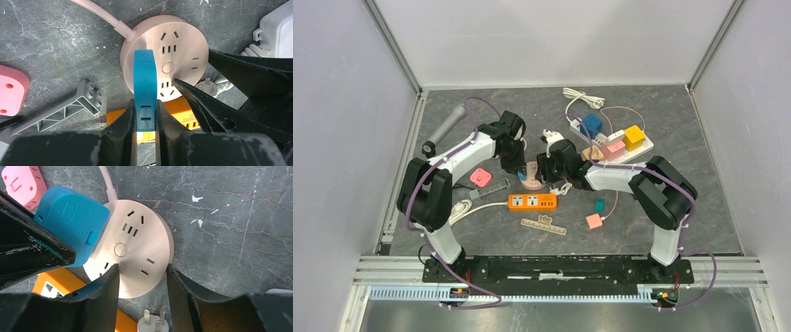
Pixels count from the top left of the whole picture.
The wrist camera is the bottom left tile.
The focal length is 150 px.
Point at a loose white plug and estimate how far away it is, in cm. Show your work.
Pixel: (151, 323)
Edge pixels: (138, 320), (166, 320)
Size in pixels = 166 − 138 = 28 px
Physical size ≈ 3.1 cm
Depth = focal length × physical size / size in pixels = 150 × 3.1 / 28 = 16.6 cm
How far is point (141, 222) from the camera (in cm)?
14.4
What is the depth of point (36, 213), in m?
0.105
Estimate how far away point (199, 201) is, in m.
0.153
